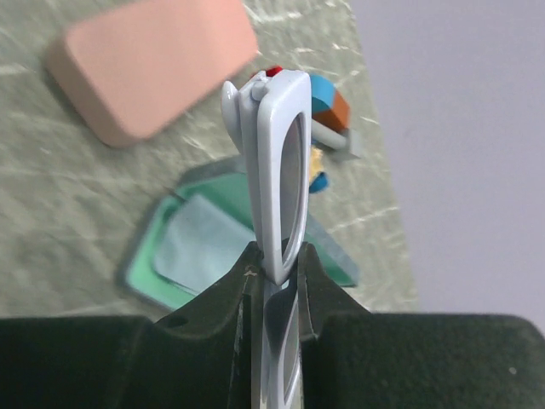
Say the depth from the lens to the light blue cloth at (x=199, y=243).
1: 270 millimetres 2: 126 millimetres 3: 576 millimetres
1
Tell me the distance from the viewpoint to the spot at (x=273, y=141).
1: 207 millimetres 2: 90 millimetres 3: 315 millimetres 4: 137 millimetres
2
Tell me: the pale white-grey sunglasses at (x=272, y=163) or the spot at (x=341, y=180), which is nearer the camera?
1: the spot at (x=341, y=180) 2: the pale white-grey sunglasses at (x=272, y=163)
2
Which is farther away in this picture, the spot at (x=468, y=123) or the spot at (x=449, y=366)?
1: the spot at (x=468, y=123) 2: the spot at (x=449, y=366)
1
